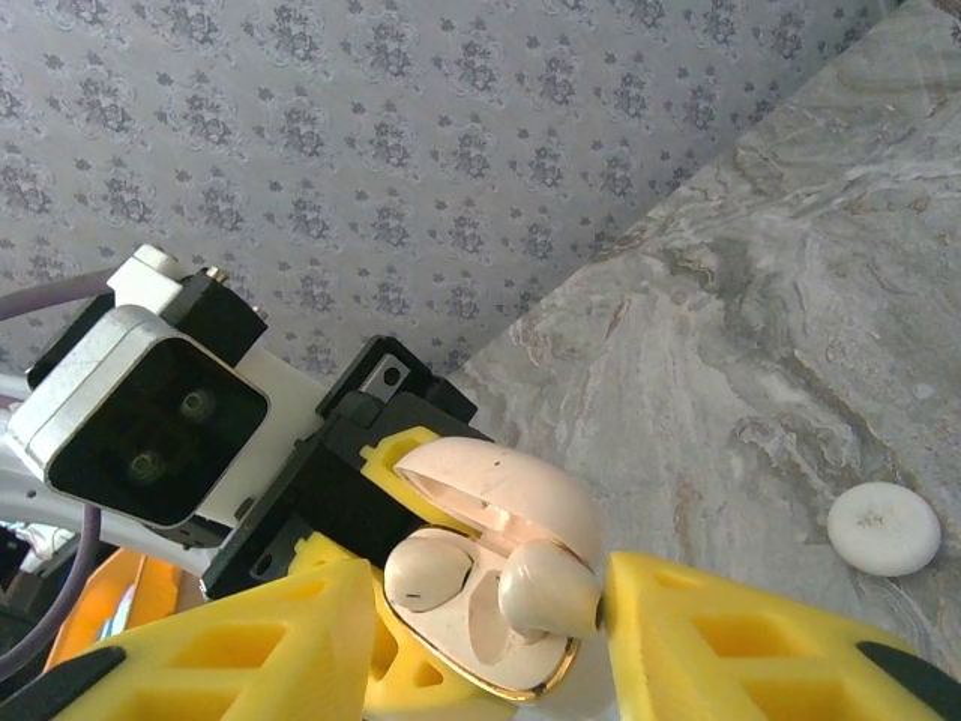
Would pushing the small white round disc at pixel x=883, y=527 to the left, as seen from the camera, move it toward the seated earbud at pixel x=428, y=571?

yes

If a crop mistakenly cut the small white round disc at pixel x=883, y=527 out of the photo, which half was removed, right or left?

right

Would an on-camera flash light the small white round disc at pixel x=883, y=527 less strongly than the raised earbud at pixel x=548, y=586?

yes

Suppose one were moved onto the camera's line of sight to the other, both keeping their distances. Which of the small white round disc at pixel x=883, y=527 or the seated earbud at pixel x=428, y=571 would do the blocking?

the seated earbud

